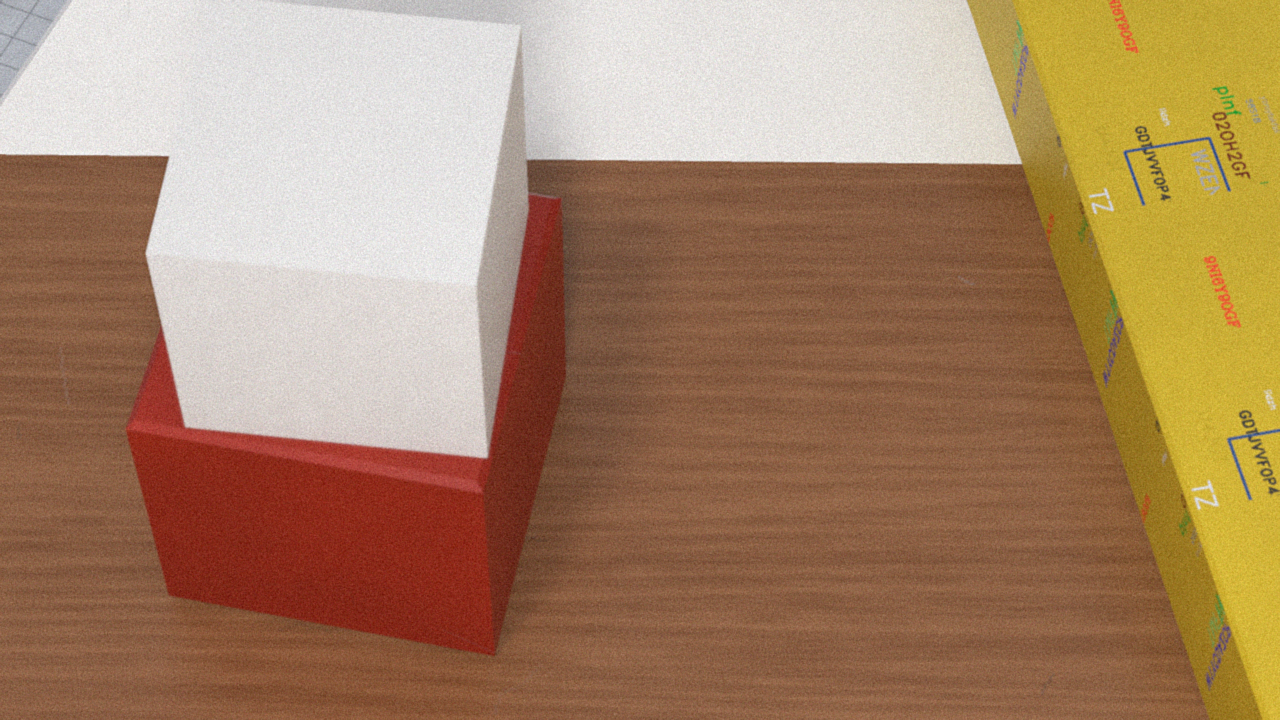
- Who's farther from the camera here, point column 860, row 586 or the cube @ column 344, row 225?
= point column 860, row 586
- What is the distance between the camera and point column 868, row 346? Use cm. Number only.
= 50.0
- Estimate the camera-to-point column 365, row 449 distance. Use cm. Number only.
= 42.8
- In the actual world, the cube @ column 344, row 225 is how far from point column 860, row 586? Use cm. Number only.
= 12.1
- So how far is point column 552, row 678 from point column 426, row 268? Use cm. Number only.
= 9.7
